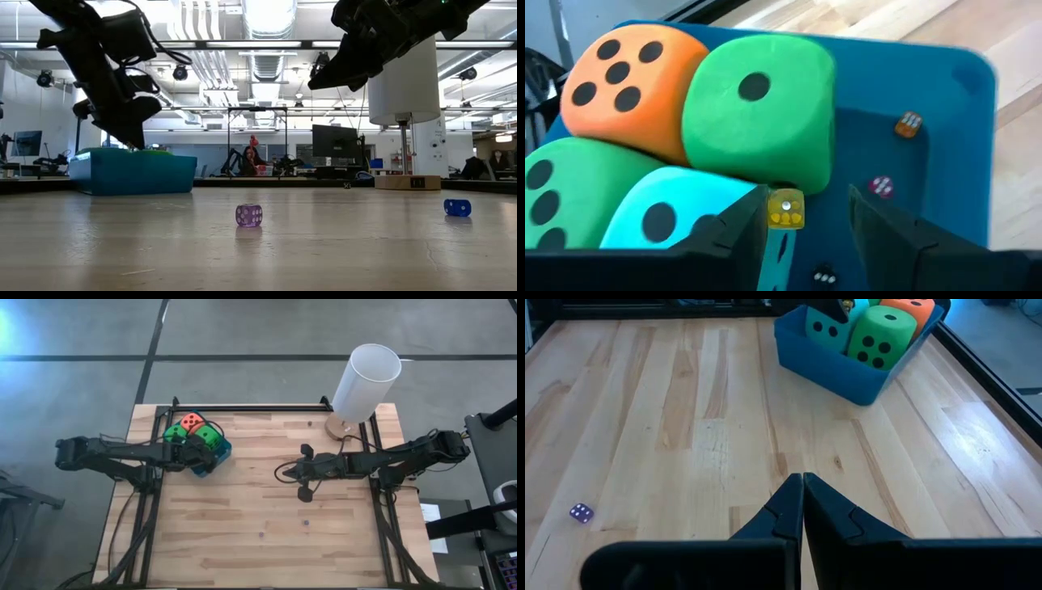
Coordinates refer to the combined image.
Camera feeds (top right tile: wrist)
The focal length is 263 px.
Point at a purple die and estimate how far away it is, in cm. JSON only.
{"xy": [881, 187], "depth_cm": 17.3}
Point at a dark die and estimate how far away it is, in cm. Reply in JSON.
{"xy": [824, 277], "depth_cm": 17.0}
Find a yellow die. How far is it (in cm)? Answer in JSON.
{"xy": [785, 208], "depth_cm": 10.4}
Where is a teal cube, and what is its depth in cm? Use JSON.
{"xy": [662, 218], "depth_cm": 11.8}
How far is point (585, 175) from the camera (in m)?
0.136
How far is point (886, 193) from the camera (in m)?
0.173
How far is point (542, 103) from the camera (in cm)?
24.0
